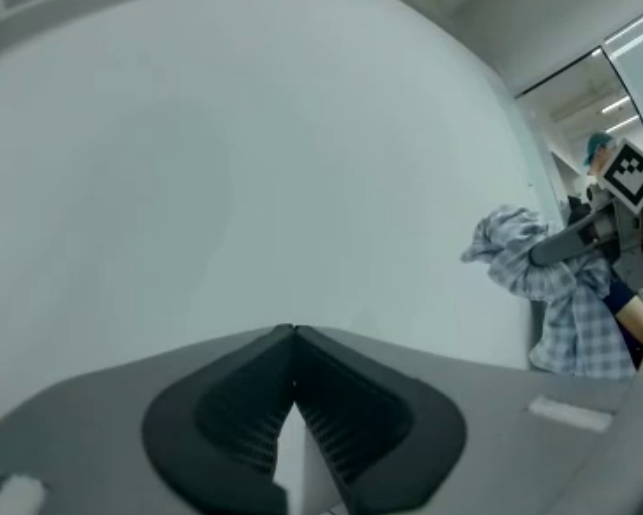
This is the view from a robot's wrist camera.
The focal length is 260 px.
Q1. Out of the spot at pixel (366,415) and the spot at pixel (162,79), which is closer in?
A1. The spot at pixel (366,415) is nearer.

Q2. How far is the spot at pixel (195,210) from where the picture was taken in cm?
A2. The camera is 40.3cm from the spot at pixel (195,210).

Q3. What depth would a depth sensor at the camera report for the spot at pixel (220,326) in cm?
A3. The depth is 40.4cm.

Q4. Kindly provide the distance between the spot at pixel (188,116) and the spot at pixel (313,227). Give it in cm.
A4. It's about 32.5cm.

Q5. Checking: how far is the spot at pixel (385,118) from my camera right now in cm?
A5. Roughly 72.1cm from the viewpoint.

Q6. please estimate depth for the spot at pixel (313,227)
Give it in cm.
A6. About 52.1cm from the camera.

